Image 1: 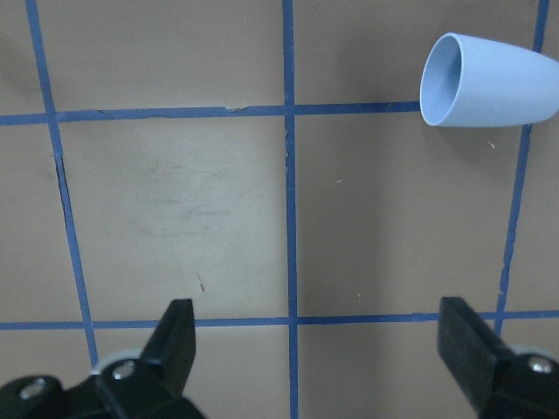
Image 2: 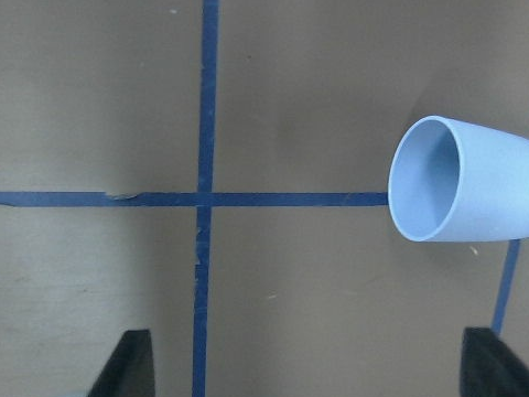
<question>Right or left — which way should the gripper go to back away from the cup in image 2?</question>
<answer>Left.</answer>
